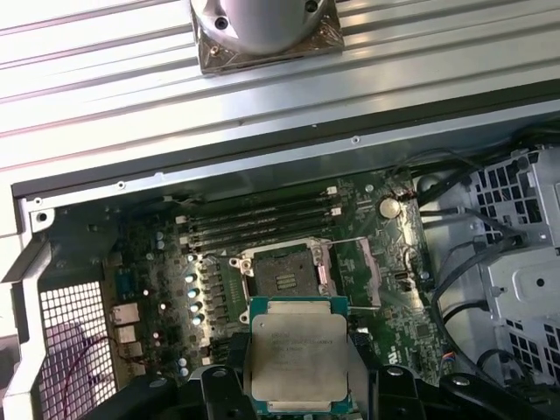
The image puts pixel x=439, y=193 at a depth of 14 inches.
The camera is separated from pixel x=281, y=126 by 15 inches.
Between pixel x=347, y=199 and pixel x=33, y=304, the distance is 11 inches.
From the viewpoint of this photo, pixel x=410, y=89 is 15 inches away.
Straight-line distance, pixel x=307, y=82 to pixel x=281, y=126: 2 inches.
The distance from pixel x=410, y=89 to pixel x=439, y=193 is 5 inches.
